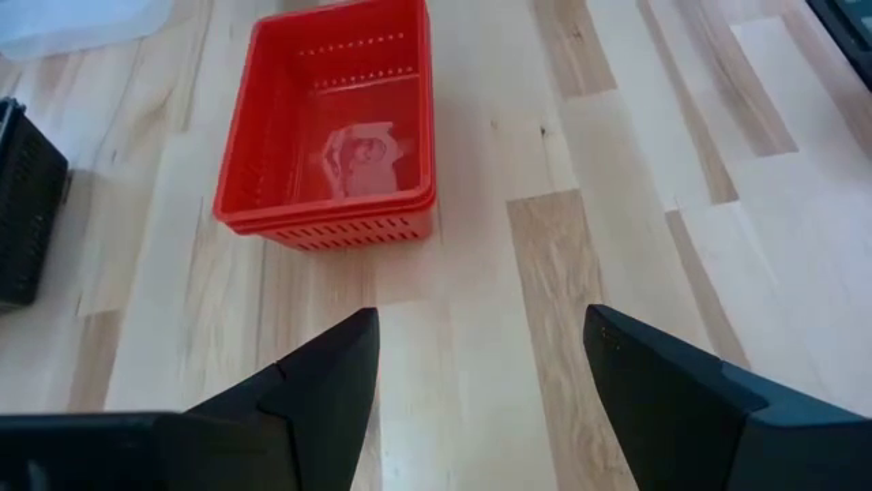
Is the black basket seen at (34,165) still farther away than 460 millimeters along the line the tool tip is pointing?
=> no
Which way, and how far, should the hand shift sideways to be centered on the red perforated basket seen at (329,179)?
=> 3.4 inches to the left
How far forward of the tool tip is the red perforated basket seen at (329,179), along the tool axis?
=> 8.1 inches
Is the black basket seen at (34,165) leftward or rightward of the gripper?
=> left
